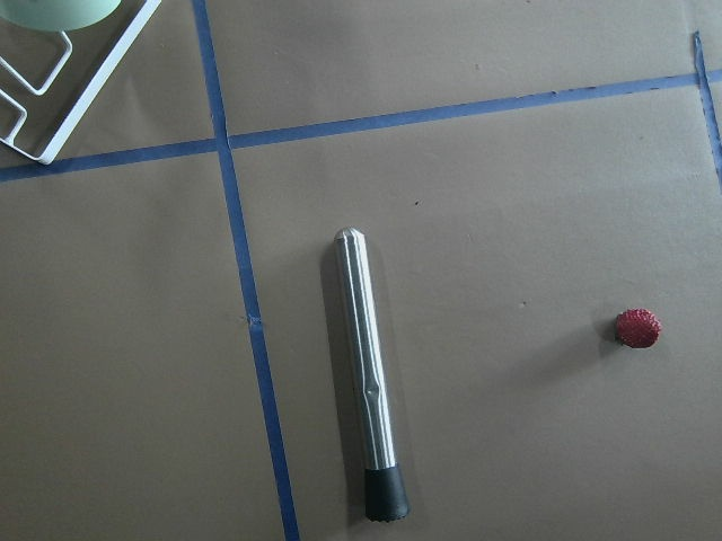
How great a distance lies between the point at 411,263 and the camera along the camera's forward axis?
0.401 m

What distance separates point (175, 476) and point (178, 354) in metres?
0.085

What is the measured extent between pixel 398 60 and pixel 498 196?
0.432ft

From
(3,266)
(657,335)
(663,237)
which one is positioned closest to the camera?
(3,266)

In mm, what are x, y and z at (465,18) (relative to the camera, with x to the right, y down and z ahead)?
(83, -203, 418)

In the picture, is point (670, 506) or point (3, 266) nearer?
point (3, 266)

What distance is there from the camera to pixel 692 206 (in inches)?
17.07

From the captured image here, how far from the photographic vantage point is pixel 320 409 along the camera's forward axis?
386 mm

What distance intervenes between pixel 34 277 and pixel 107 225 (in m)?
0.061

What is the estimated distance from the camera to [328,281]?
39.2 centimetres

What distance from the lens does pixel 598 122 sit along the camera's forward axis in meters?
0.427

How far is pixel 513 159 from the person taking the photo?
0.416m

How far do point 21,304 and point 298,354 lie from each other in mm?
194

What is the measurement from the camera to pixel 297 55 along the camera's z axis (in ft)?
1.308

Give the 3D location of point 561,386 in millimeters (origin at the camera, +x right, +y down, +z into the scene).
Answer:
(156, 88, 410)

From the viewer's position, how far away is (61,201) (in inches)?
14.58

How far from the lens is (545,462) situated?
1.328 ft

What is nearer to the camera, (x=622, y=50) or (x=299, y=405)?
(x=299, y=405)

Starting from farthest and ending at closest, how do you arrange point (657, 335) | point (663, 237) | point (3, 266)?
1. point (663, 237)
2. point (657, 335)
3. point (3, 266)

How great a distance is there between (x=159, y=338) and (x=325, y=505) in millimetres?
170

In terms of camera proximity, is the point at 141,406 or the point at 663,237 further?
the point at 663,237

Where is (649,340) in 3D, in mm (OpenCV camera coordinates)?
(216, 51, 394)

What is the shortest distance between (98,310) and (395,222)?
223 millimetres
